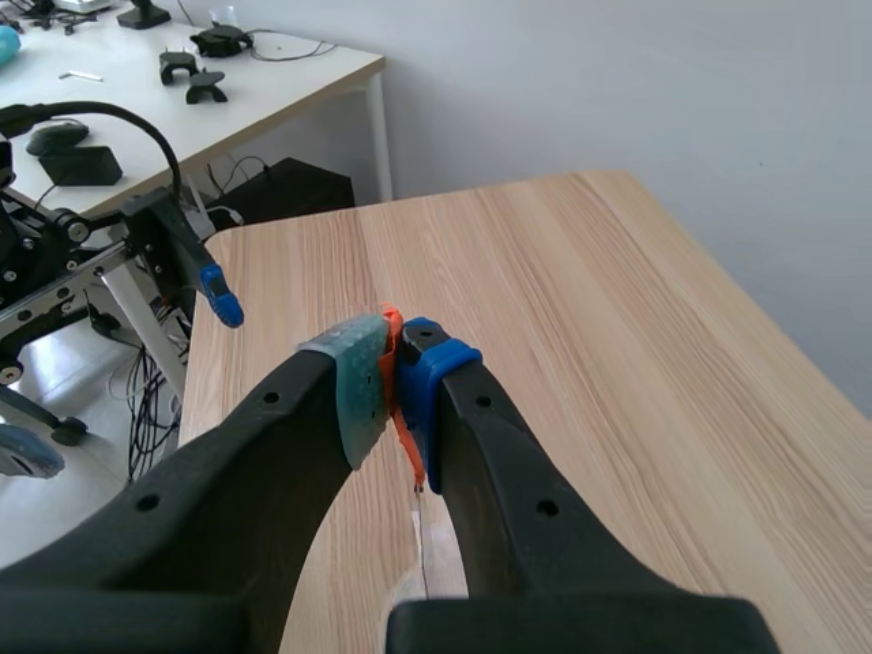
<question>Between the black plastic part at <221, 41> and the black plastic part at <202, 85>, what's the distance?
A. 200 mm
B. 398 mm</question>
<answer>A</answer>
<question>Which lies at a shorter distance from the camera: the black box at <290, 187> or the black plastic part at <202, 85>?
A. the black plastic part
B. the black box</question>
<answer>A</answer>
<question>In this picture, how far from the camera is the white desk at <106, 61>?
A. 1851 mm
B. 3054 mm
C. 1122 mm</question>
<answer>C</answer>
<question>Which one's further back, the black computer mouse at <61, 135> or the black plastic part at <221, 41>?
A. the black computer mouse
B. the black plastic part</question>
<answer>B</answer>
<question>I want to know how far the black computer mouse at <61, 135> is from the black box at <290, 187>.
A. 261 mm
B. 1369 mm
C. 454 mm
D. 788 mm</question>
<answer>C</answer>
